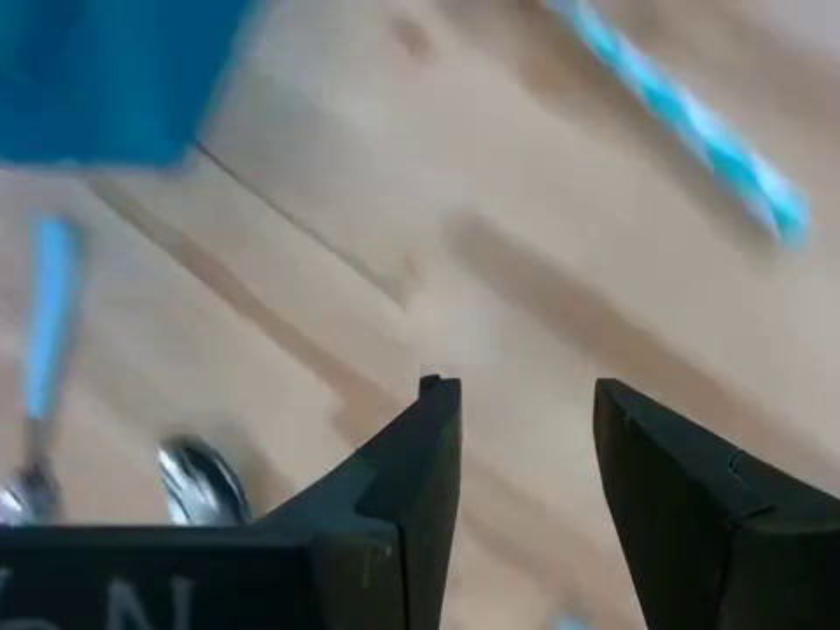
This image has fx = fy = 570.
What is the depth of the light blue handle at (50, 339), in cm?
27.2
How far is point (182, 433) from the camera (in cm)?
24.8
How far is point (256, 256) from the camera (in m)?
0.233
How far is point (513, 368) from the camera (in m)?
0.207
